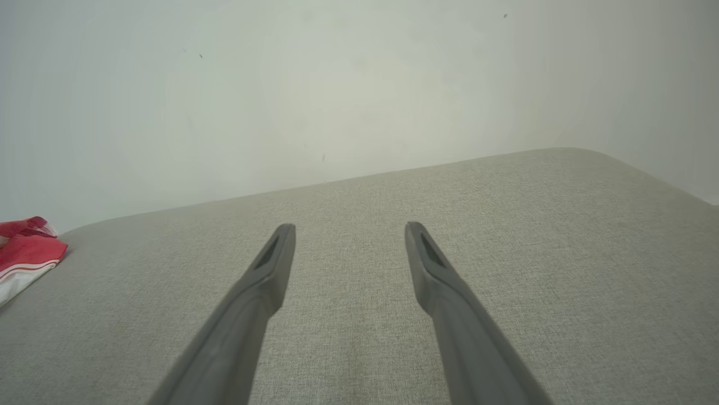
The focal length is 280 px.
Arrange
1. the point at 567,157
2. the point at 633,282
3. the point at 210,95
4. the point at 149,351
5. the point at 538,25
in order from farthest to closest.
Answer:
the point at 210,95 → the point at 538,25 → the point at 567,157 → the point at 149,351 → the point at 633,282

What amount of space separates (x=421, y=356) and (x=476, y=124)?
522 mm

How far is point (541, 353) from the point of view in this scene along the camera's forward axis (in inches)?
6.73

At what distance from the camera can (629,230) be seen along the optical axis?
23.9 centimetres

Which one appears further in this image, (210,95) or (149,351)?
(210,95)

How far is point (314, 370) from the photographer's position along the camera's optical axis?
7.36 inches

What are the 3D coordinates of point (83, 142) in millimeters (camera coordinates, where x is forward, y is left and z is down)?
(627, 668, -198)

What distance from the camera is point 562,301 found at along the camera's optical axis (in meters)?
0.20

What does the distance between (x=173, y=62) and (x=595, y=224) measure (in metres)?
0.74

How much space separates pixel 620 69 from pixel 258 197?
713 millimetres

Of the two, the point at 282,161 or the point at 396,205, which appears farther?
the point at 282,161

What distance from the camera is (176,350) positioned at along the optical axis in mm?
219

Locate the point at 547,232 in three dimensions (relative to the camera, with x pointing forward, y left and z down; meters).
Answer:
(0.256, -0.175, 0.007)

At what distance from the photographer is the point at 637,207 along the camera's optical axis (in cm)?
26.6

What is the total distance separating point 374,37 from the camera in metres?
0.50

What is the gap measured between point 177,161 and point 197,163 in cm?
5.0

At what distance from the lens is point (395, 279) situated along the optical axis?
238 millimetres
